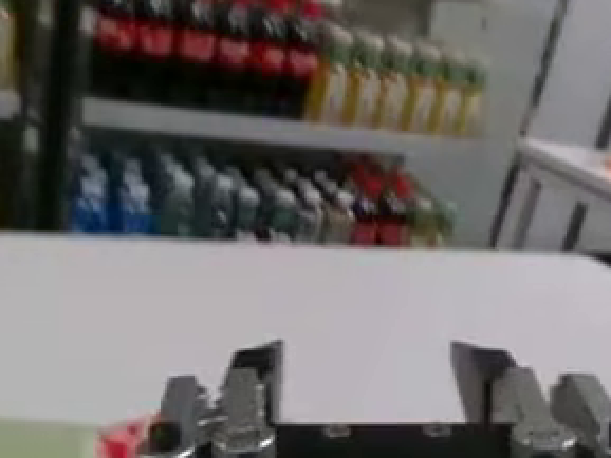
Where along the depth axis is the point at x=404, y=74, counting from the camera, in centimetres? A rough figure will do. 143 cm
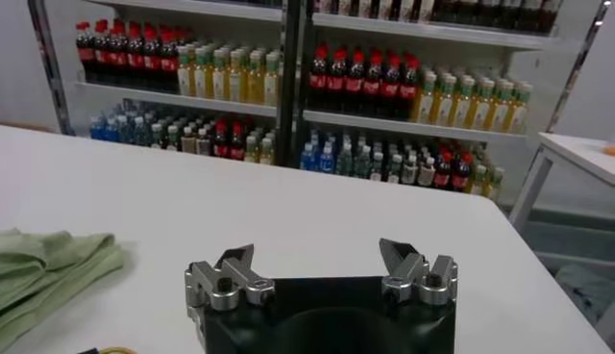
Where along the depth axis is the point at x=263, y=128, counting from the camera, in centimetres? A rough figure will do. 150 cm
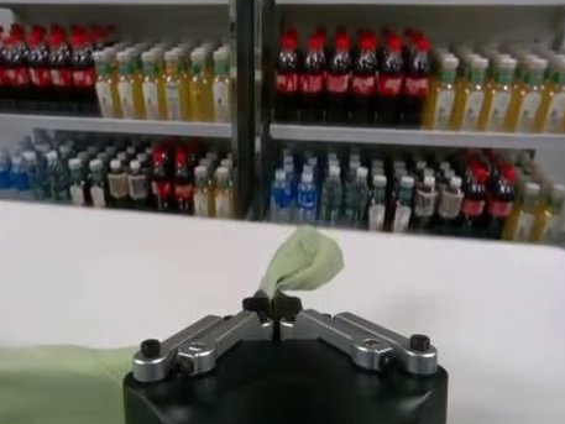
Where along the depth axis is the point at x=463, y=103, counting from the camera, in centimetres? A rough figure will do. 113 cm
